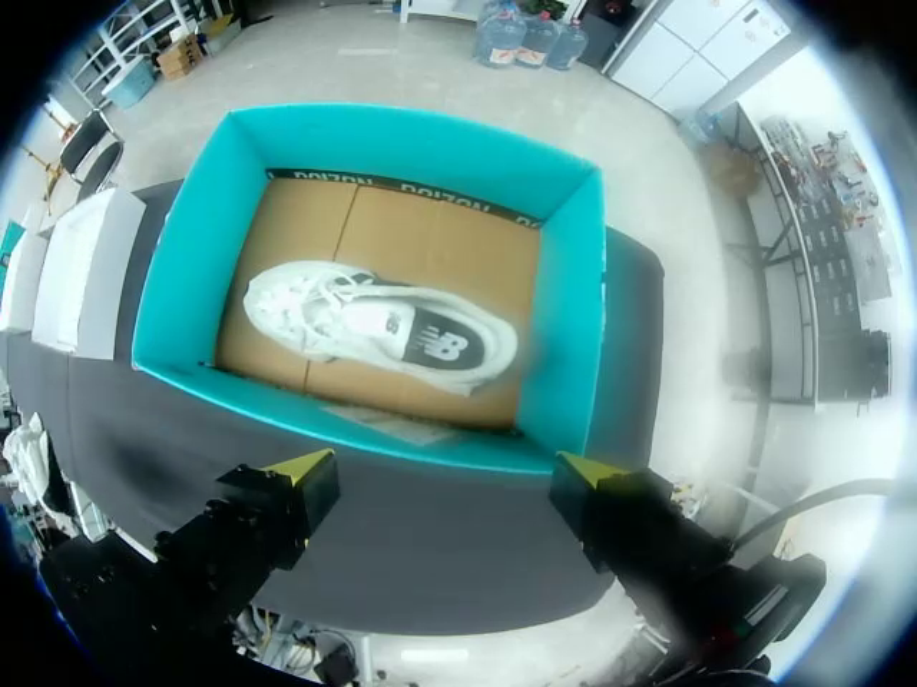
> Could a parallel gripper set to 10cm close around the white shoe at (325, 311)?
yes
